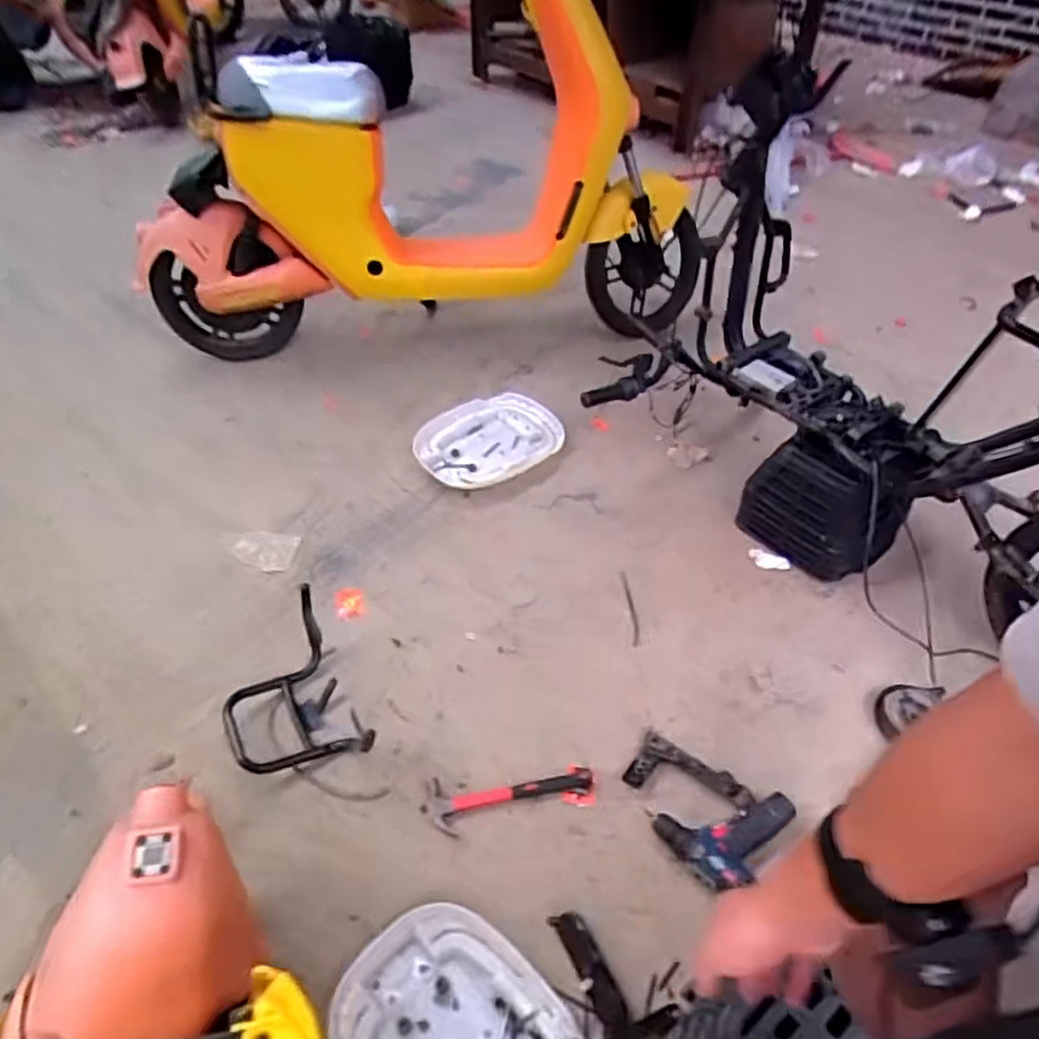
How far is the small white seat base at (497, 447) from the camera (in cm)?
176.7
